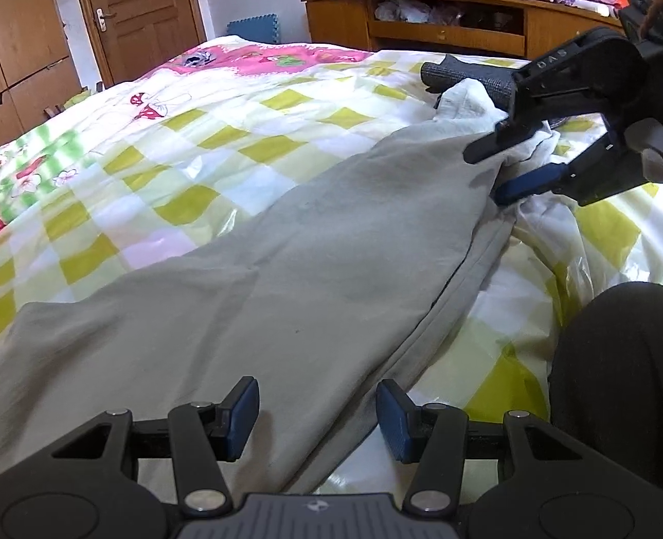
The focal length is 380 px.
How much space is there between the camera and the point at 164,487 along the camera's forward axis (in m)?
0.124

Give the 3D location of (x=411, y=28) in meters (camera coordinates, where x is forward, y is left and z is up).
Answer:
(1.082, -0.274, 0.813)

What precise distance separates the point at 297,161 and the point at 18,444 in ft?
1.064

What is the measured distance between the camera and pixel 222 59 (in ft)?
3.377

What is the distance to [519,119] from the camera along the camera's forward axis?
20.3 centimetres

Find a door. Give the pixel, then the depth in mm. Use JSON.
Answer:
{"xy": [139, 6], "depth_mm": 1946}

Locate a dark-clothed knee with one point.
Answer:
(642, 404)

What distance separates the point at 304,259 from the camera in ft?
0.719

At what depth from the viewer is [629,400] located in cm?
13.3

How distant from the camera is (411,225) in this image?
0.229 m

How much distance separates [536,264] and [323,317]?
0.144 metres

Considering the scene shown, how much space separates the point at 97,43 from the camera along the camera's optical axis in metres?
1.883

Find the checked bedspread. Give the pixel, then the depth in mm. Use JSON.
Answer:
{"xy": [118, 165], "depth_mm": 453}

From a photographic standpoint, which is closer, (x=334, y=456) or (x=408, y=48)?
(x=334, y=456)

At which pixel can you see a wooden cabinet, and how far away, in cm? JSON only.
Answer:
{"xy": [443, 27], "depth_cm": 100.3}

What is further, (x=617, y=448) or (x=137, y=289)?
(x=137, y=289)

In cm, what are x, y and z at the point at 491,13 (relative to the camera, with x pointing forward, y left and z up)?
(99.8, -55.0, 87.6)

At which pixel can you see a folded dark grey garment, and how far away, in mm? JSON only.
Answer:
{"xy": [492, 83], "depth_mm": 394}

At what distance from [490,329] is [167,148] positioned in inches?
17.40

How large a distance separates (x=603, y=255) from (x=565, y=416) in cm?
13.9

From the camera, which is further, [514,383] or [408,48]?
[408,48]

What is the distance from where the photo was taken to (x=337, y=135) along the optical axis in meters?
0.395
